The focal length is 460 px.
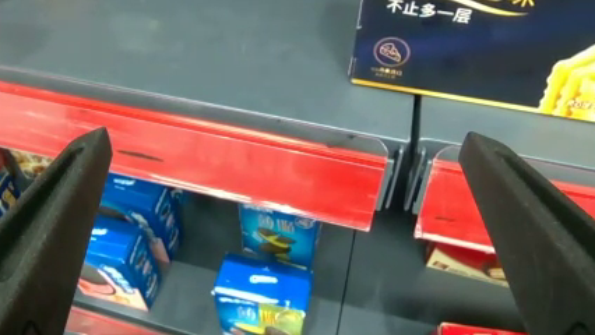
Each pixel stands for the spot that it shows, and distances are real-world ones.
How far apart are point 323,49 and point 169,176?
0.11 m

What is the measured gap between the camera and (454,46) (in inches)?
8.41

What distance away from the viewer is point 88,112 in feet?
0.78

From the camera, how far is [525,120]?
227mm

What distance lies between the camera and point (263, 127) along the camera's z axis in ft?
0.76

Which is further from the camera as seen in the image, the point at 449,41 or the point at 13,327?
the point at 449,41

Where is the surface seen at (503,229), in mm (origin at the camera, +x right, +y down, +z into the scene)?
(46, 14, 107)

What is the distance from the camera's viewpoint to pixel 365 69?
0.770 feet

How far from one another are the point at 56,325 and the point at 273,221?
18.60 inches

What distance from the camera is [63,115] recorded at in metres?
0.24

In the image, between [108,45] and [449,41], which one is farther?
[108,45]

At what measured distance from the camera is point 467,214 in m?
0.22

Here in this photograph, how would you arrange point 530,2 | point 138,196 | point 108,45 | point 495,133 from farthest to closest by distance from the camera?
point 138,196 → point 108,45 → point 495,133 → point 530,2

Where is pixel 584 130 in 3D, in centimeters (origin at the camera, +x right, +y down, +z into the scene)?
(13.3, -1.7, 22.3)

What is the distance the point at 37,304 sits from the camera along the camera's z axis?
0.245 feet

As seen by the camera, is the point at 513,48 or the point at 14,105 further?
the point at 14,105

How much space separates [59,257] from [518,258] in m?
0.09

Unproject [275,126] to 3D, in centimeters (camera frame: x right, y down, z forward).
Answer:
(-1.2, -2.1, 23.0)

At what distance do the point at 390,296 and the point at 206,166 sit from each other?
439 millimetres

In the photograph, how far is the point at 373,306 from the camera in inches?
23.64

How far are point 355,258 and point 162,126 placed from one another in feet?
1.50

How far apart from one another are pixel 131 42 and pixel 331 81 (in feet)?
0.41

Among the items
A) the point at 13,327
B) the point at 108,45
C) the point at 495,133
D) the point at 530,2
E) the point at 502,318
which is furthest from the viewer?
the point at 502,318
